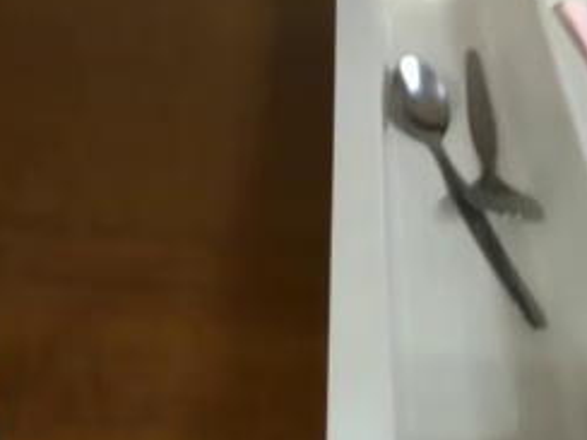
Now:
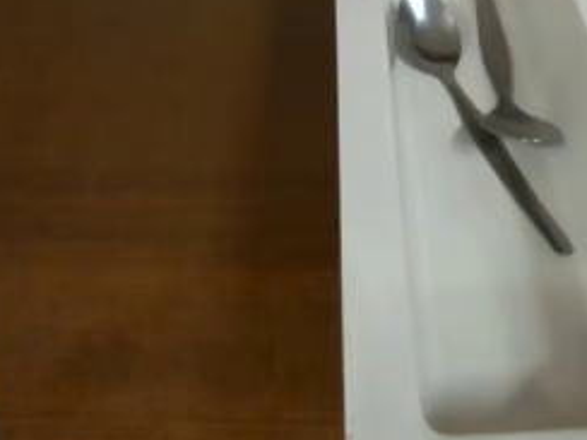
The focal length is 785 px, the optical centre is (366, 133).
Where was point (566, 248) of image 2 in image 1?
[540, 322]
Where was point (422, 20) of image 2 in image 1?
[415, 88]
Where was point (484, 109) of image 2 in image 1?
[469, 179]
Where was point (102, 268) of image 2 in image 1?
[93, 315]
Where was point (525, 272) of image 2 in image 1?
[501, 344]
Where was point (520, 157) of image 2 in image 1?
[502, 230]
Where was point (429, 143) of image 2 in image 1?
[416, 209]
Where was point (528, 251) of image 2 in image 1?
[504, 323]
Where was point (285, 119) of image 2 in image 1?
[277, 177]
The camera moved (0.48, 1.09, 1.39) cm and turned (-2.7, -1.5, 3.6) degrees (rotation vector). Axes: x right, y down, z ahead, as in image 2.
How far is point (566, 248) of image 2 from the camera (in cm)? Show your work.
In image 1: (540, 322)
Lens distortion: small
Corrected for the turn = (540, 322) rotated by (2.7, 1.5, -3.6) degrees = (570, 273)
Parallax in y = 273 - 248 = 25 px
Pixels from centre = 273 - 133 = 140 px
Depth = (focal length * move down - pixels from centre * move ahead) / parallax = (785 * 1.09 - 140 * 1.39) / 25 = (855.65 - 194.6) / 25 = 661.05 / 25 = 26.4 cm
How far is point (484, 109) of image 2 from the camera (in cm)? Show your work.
In image 1: (469, 179)
Lens distortion: small
Corrected for the turn = (469, 179) rotated by (2.7, 1.5, -3.6) degrees = (491, 135)
Parallax in y = 135 - 109 = 26 px
Pixels from centre = 135 - 133 = 2 px
Depth = (focal length * move down - pixels from centre * move ahead) / parallax = (785 * 1.09 - 2 * 1.39) / 26 = (855.65 - 2.78) / 26 = 852.87 / 26 = 32.8 cm
